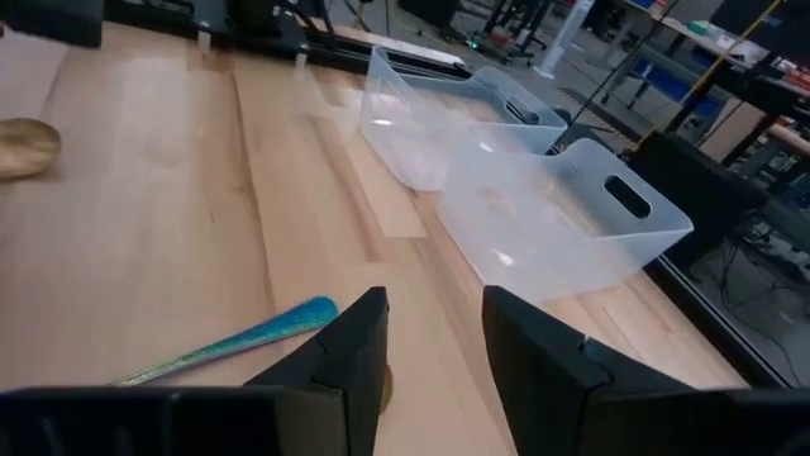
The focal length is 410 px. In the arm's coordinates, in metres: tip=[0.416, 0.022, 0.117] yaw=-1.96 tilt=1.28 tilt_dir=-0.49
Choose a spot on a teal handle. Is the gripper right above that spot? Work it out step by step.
Teal handle: pixel (234, 342)
Going straight down, the gripper lands: below the image
Gap right in the image ~ -0.061 m
Gap up in the image ~ 0.058 m
Image right, in the arm's axes = (cos(yaw), sin(yaw)) = (cos(-1.96), sin(-1.96)) = (-0.379, -0.925)
Image up, in the arm's axes = (-sin(yaw), cos(yaw)) = (0.925, -0.379)
Move = gap right * image right + gap up * image up = -0.061 * (-0.379, -0.925) + 0.058 * (0.925, -0.379) = (0.077, 0.034) m
New position = tip + move = (0.416, 0.022) + (0.077, 0.034) = (0.493, 0.056) m
Length of the move = sqrt(0.077**2 + 0.034**2) = 0.084 m
Lined up (within 0.02 m)? 0.084 >= 0.02, so no
